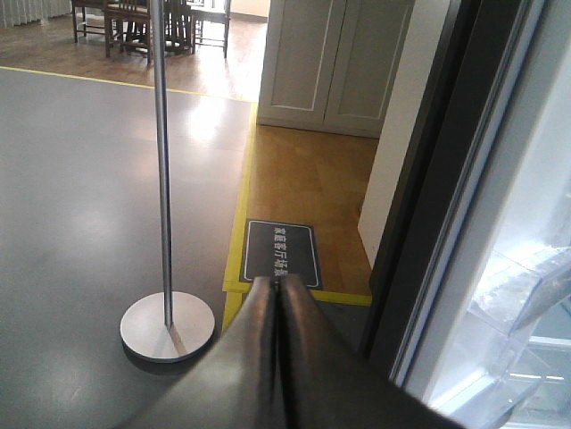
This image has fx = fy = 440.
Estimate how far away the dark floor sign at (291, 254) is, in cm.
178.4
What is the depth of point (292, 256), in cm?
175.7
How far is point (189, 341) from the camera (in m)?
1.271
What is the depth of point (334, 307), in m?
1.532
